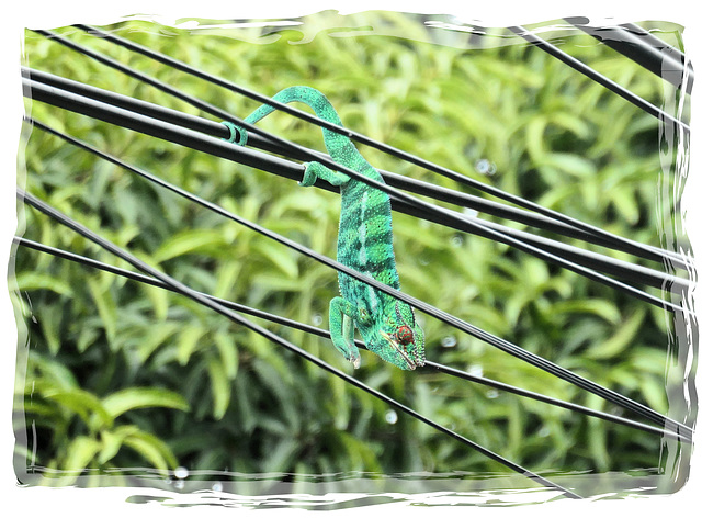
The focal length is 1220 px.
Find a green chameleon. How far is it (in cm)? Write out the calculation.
Position in the image: (358, 247)
Edge pixels: (303, 87), (402, 368)
Size in pixels = sqrt((402 - 303)**2 + (368 - 87)**2) = 298 px
Real size ~ 31.0 cm
Depth = focal length * real size / size in pixels = 1220 * 31.0 / 298 = 126.9 cm
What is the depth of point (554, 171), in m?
1.33
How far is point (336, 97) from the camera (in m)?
1.31
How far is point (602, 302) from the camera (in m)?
1.32
